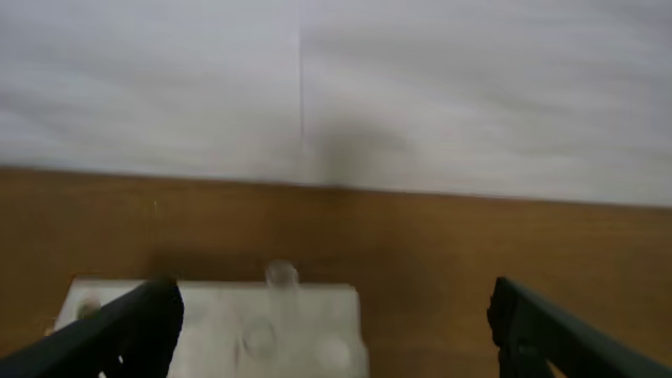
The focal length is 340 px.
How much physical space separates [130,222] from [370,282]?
0.796 feet

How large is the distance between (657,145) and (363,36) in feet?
0.947

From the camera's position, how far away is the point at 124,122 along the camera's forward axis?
31.1cm

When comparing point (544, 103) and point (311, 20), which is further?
point (544, 103)

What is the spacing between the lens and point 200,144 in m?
0.333

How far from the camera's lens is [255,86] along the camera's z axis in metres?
0.277

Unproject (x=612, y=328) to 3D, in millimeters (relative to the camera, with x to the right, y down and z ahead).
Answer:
(253, 124, 311)

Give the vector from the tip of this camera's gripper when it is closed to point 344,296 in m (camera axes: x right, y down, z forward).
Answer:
(0.007, 0.038, 0.126)

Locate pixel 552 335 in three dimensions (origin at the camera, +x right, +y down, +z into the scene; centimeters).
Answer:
(4.5, 3.0, 7.1)

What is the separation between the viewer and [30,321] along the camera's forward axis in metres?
0.283

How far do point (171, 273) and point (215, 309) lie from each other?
124 millimetres

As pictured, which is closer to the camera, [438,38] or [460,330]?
[438,38]

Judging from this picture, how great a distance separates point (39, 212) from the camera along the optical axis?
34.0 centimetres

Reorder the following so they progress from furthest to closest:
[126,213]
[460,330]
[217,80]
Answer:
[126,213] → [460,330] → [217,80]

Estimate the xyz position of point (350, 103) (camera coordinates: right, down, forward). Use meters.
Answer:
(0.013, -0.075, 0.289)

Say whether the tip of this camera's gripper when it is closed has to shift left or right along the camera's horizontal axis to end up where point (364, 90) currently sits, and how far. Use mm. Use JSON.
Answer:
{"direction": "right", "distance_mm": 24}

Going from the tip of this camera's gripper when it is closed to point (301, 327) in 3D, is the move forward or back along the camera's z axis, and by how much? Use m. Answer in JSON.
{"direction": "forward", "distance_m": 0.114}

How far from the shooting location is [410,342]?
0.293 metres

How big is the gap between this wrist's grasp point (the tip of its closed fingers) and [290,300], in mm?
130

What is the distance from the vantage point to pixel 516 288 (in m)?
0.088

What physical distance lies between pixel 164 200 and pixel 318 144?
0.173 metres

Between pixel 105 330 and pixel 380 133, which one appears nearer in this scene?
pixel 105 330

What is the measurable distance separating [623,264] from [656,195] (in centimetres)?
9.3

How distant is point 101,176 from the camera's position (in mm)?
367

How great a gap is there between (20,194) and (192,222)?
0.181 metres

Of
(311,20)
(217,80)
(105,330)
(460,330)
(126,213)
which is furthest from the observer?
(126,213)

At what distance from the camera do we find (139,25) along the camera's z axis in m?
0.237
